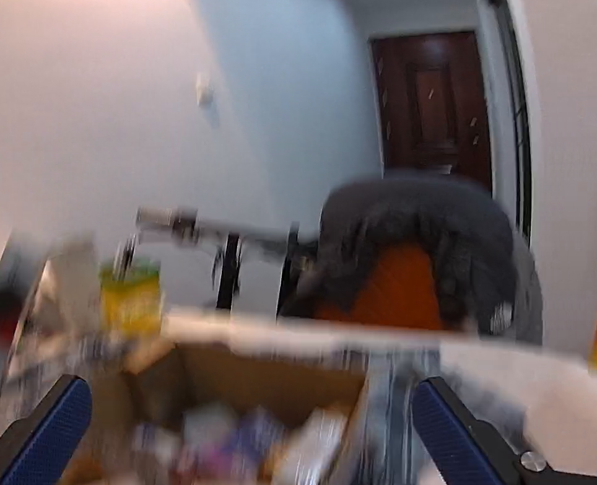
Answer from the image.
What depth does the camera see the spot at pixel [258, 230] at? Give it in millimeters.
Approx. 1818 mm.

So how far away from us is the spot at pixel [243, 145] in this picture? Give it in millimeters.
Approx. 1684 mm.

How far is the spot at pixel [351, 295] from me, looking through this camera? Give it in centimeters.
Approx. 75 cm.

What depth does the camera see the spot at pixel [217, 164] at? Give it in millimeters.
Approx. 1521 mm.

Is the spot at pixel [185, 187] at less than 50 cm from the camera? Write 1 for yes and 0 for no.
0

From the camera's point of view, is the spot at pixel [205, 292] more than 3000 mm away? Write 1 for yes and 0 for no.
0

